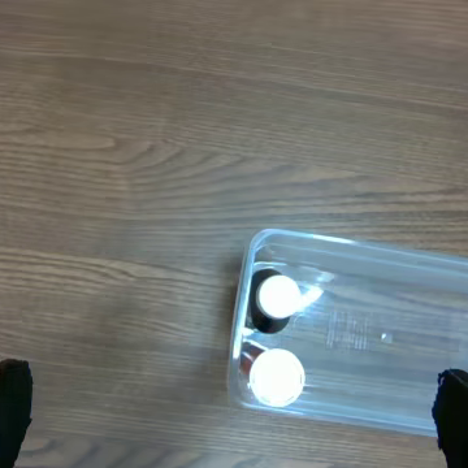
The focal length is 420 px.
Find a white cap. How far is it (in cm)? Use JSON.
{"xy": [277, 372], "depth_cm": 25.8}
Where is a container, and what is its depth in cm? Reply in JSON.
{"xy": [407, 313], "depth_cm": 42.0}
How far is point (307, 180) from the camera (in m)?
0.439
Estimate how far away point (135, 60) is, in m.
0.447
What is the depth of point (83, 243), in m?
0.402
